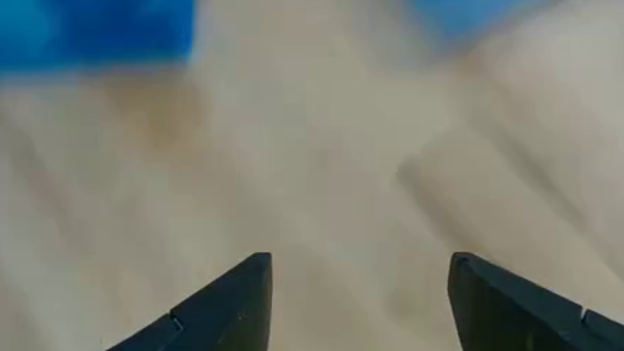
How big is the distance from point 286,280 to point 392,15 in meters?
0.12

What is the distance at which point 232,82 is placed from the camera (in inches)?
8.58

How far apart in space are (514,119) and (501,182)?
0.03 metres

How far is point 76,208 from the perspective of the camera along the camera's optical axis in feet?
0.73

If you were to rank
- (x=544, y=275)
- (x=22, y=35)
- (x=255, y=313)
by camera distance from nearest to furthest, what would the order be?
(x=255, y=313)
(x=544, y=275)
(x=22, y=35)

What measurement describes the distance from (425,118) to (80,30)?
174 mm

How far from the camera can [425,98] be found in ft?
0.66

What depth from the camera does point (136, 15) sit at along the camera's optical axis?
0.23 metres

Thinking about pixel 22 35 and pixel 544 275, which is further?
pixel 22 35

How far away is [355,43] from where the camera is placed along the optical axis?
0.689 ft

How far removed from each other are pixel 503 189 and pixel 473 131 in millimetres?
27

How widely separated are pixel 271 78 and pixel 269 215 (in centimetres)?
6.2

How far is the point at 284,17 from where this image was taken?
0.717 ft

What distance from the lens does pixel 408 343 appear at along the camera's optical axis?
0.18 metres

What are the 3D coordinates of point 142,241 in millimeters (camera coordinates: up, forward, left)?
(-30, 212, 76)

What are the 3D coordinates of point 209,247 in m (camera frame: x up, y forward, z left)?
(-0.031, 0.205, 0.045)

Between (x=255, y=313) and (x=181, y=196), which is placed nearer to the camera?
(x=255, y=313)

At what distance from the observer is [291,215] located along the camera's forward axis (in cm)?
20.2

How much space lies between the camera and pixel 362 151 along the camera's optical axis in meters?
0.20

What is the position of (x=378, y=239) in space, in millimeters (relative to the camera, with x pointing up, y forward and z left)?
(-27, 194, -28)

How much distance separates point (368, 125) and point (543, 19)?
0.277 feet

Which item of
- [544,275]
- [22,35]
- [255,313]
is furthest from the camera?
[22,35]

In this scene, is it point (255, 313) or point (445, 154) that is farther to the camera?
point (445, 154)
